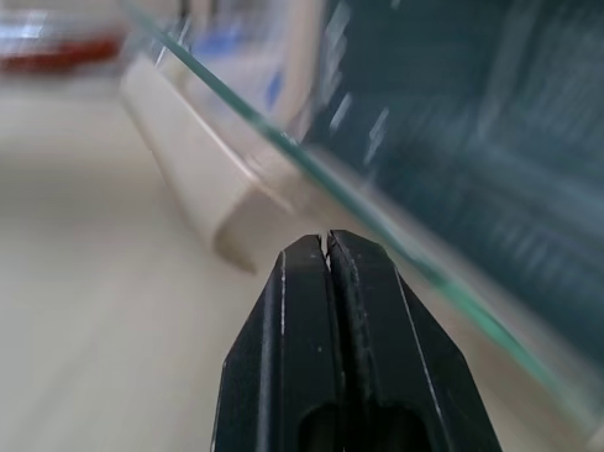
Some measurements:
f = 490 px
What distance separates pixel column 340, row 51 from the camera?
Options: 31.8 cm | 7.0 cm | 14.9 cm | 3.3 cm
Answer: 31.8 cm
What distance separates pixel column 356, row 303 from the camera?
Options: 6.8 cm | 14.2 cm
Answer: 6.8 cm
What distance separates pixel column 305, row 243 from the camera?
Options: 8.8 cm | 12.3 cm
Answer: 8.8 cm
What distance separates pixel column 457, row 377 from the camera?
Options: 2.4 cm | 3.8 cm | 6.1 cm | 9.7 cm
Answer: 6.1 cm
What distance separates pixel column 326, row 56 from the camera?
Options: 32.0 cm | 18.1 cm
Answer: 32.0 cm
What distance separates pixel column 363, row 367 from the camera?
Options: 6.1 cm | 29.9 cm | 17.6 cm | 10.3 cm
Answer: 6.1 cm
